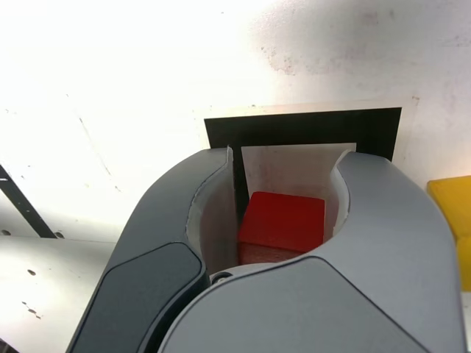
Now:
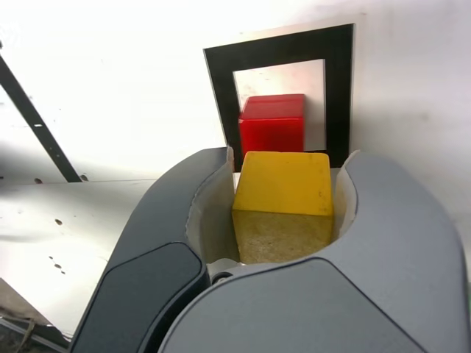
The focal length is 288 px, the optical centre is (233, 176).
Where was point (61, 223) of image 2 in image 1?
[34, 273]
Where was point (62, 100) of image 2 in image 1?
[30, 157]
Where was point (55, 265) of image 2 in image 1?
[29, 310]
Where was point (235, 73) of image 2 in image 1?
[241, 148]
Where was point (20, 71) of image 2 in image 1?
out of view
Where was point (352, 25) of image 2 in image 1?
[400, 109]
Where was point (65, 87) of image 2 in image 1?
[34, 144]
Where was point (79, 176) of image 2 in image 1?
[54, 232]
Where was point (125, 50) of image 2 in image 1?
[105, 111]
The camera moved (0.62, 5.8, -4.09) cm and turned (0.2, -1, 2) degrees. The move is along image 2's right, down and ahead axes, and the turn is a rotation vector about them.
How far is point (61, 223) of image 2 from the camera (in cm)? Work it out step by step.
Match in image 1: (34, 273)
Lens distortion: small
Corrected for the turn = (34, 273) rotated by (-0.2, 1, -2) degrees = (45, 280)
Shift in y = 280 - 223 = 57 px
Pixels from centre = 280 - 176 = 104 px
Depth = (focal length * move down - pixels from centre * move ahead) / shift = (288 * 5.8 - 104 * (-4.09)) / 57 = (1670.4 - (-425.36)) / 57 = 2095.76 / 57 = 36.8 cm
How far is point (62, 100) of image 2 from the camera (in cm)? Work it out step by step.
Match in image 1: (30, 157)
Lens distortion: small
Corrected for the turn = (30, 157) rotated by (-0.2, 1, -2) degrees = (37, 165)
Shift in y = 165 - 100 = 65 px
Pixels from centre = 165 - 176 = -11 px
Depth = (focal length * move down - pixels from centre * move ahead) / shift = (288 * 5.8 - (-11) * (-4.09)) / 65 = (1670.4 - 44.99) / 65 = 1625.41 / 65 = 25.0 cm
